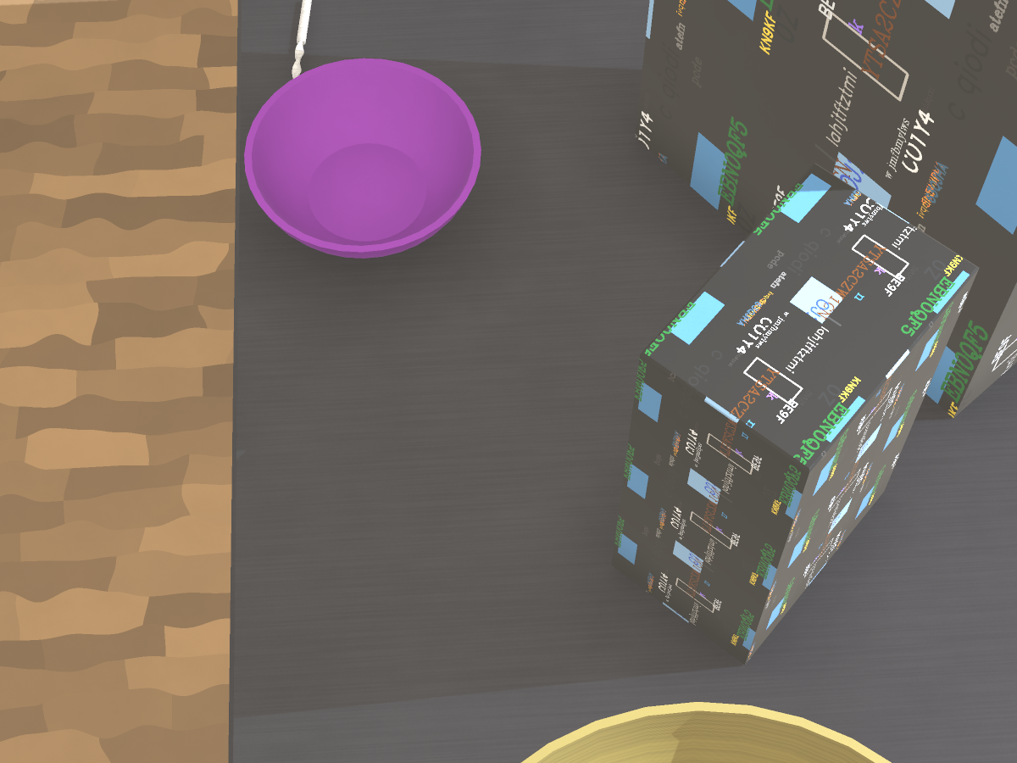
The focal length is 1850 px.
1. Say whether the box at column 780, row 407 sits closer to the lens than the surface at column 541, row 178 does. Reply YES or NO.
YES
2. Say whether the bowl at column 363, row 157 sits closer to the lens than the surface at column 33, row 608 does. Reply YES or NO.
YES
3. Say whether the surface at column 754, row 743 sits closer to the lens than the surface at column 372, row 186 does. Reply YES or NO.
YES
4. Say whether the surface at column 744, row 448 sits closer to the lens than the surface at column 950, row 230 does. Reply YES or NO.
YES
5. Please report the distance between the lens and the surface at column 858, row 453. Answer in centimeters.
60.1
